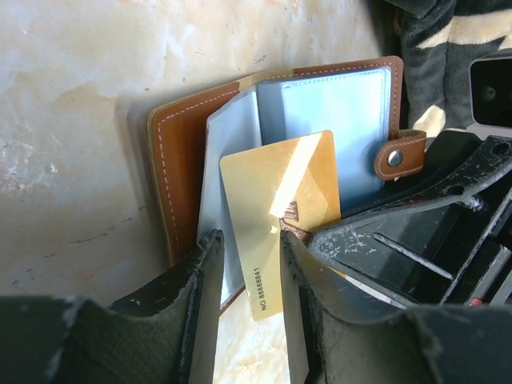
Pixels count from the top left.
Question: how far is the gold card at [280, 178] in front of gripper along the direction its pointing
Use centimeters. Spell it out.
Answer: two centimetres

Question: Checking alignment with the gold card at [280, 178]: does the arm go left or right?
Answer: right

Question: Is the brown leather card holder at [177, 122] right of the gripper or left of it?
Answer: left

